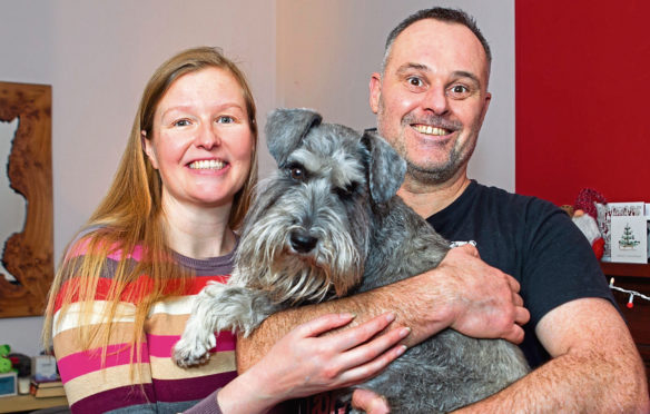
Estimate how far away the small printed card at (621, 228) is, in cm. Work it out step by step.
Endpoints: (621, 202), (621, 262)
True size ≈ 32.0 cm
Size in the image = 262 - 202 = 60 px
Focal length ≈ 640 px
Depth = focal length × true size / size in the image = 640 × 32.0 / 60 = 341.3 cm
